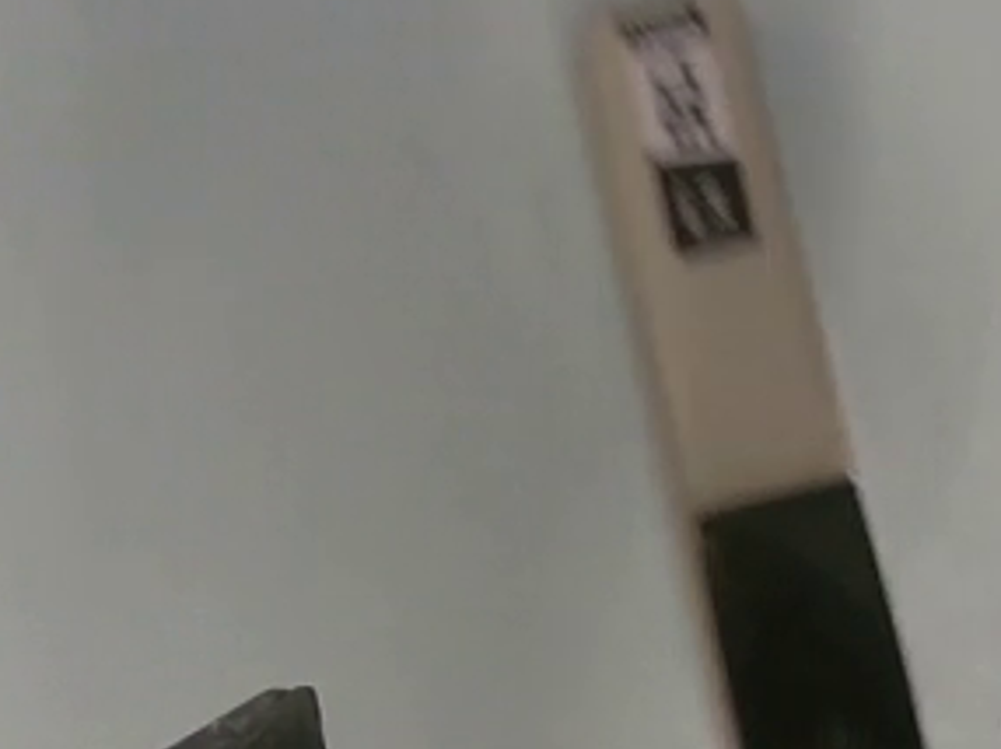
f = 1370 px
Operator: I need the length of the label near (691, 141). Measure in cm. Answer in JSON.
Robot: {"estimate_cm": 3.7}
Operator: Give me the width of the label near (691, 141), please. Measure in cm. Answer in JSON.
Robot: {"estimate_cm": 1.4}
